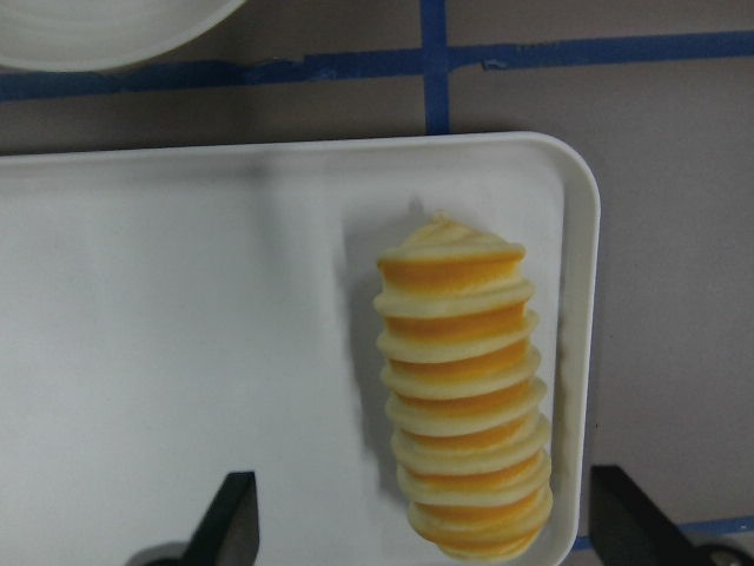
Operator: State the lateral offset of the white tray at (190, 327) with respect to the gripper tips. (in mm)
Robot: 95 left
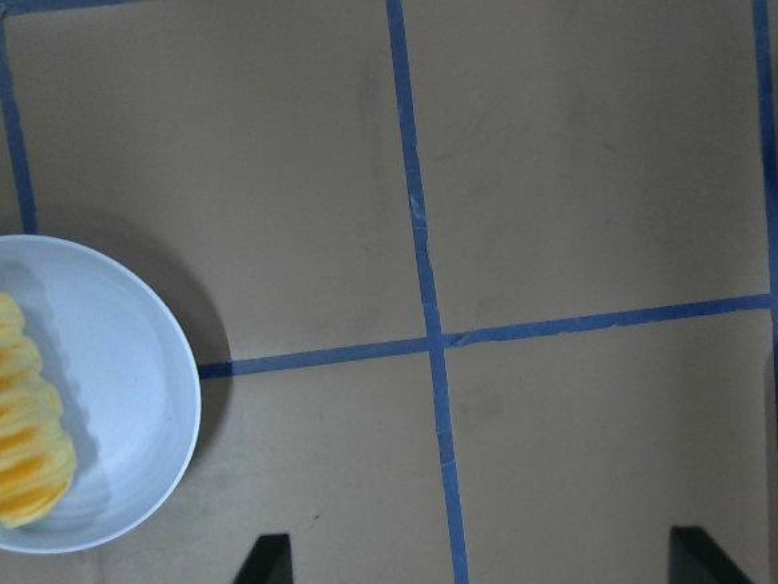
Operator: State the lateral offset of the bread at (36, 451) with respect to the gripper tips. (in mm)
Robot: 251 left
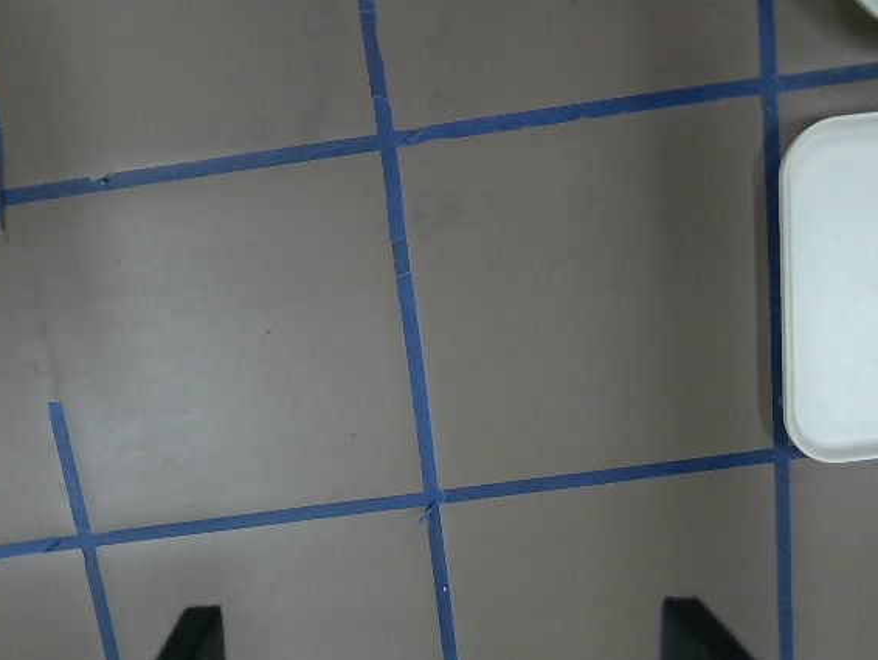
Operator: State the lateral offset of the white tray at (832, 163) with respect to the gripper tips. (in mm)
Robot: 269 right
